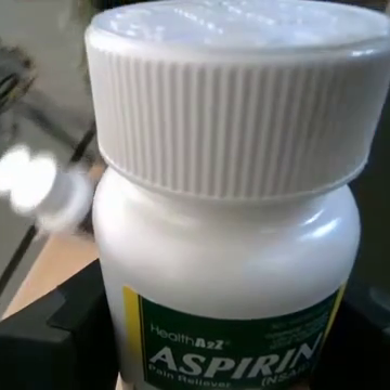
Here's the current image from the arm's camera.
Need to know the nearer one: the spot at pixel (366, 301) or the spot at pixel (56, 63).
spot at pixel (366, 301)
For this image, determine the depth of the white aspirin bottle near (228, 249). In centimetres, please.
5.0
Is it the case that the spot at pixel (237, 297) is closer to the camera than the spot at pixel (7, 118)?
Yes.
